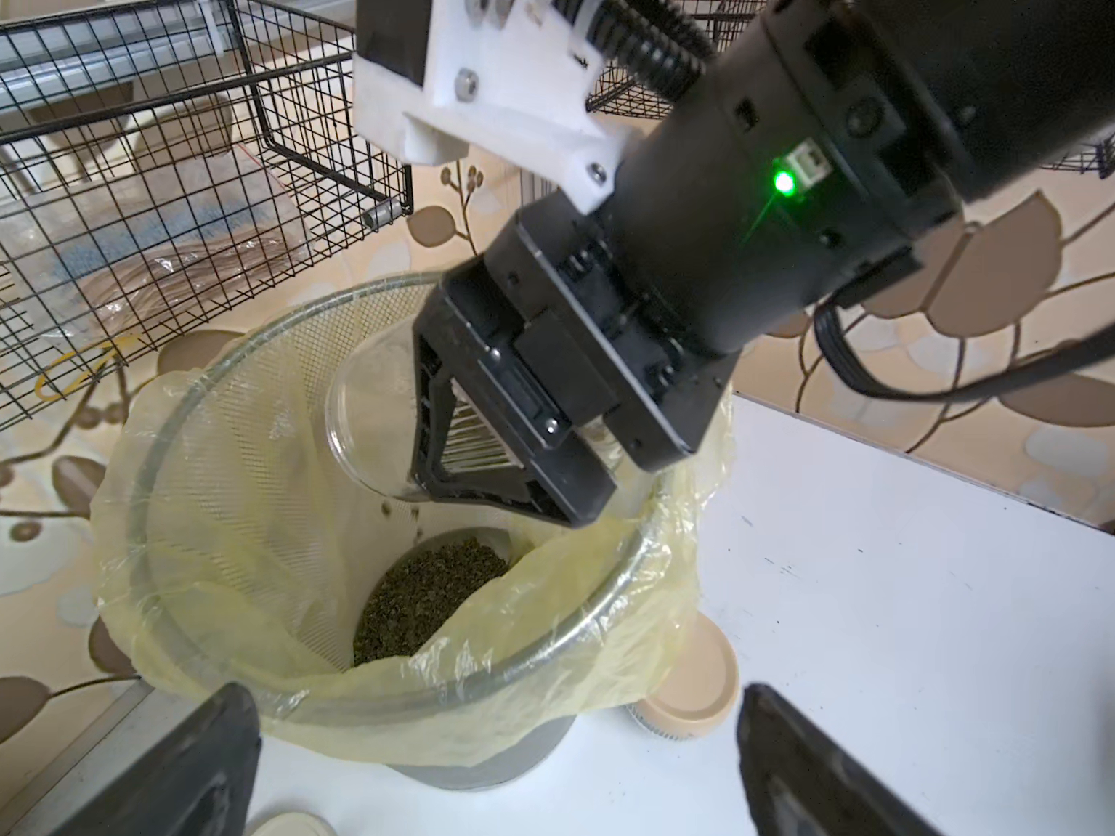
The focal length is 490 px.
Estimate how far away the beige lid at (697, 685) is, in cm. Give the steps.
Actual size ≈ 7.9 cm
Opposite edges: (662, 734), (729, 642)
Size in pixels = sqrt((729 - 662)^2 + (734 - 642)^2) = 114 px
Distance = focal length * actual size / size in pixels = 490 * 7.9 / 114 = 34.0 cm
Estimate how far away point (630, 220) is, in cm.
13.1
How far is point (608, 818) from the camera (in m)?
0.358
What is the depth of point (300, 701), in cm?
16.1
